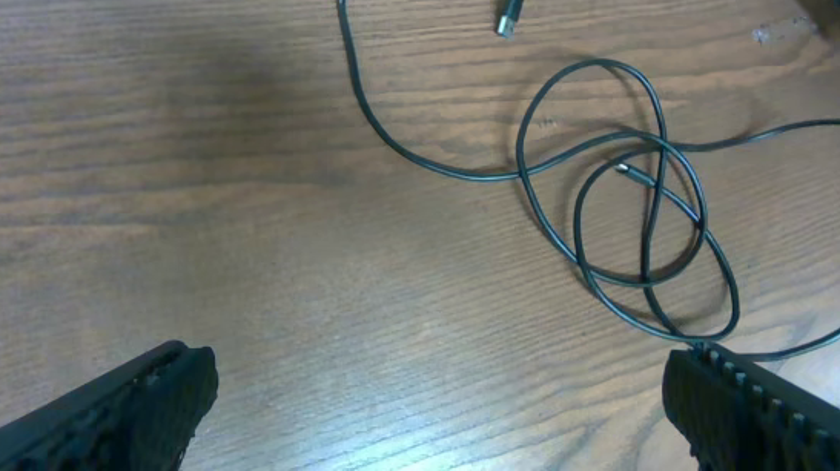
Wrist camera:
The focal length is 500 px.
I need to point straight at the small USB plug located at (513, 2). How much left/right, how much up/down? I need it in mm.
49 millimetres to the right, 40 millimetres up
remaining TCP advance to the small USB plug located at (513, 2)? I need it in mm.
roughly 305 millimetres
